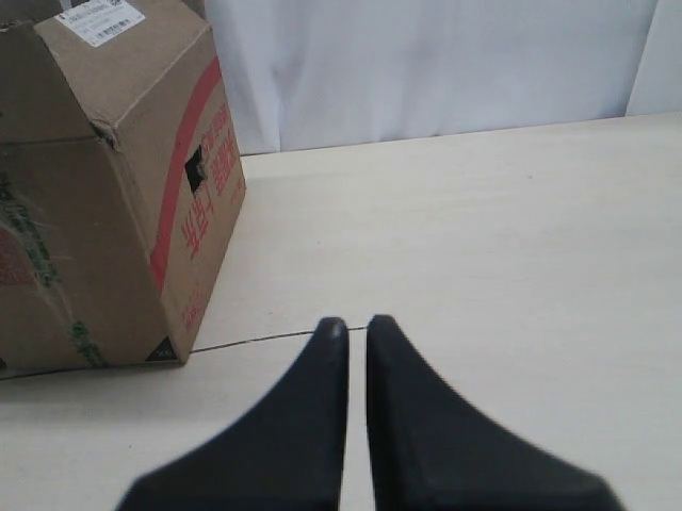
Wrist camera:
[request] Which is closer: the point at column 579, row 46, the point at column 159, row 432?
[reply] the point at column 159, row 432
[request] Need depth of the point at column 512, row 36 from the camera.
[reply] 615 mm
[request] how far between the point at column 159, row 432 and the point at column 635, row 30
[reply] 651 mm
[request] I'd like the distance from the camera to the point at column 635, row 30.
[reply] 618 mm
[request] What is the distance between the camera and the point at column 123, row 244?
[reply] 301 mm
